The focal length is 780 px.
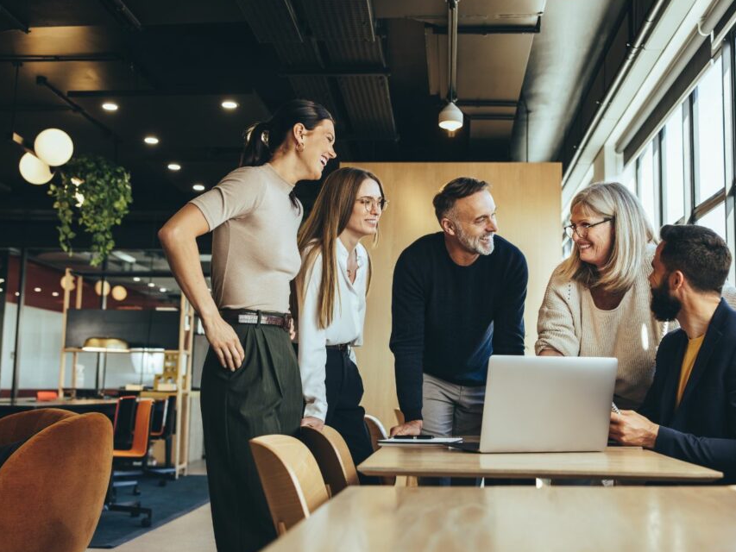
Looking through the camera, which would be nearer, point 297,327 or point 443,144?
point 297,327

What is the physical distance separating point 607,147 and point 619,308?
6.04 m

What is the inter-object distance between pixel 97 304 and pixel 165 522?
28.6 ft

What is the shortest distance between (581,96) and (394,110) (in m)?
2.03

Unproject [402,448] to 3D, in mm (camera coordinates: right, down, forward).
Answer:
(91, 456, 2062)

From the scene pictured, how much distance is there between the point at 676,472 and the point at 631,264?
113 centimetres

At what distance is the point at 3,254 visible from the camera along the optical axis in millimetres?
12042

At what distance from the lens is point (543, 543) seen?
92 centimetres

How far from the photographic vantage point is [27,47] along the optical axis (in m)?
6.66

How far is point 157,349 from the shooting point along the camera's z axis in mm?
10688

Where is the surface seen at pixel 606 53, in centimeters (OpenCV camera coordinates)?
(217, -203, 715)

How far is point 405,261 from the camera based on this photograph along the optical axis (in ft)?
9.44

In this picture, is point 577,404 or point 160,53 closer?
point 577,404

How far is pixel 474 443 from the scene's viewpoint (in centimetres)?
212

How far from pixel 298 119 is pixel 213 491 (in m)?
1.07

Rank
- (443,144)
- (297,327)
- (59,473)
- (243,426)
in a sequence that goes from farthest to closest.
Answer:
1. (443,144)
2. (59,473)
3. (297,327)
4. (243,426)

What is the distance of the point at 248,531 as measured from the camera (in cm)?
194

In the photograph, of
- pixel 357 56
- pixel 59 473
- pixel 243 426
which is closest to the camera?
pixel 243 426

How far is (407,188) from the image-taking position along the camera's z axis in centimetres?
703

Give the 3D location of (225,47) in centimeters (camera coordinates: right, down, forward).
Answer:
(-126, -203, 694)

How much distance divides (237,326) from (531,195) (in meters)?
5.29

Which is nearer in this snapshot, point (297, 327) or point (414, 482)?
point (297, 327)

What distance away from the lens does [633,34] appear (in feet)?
18.8
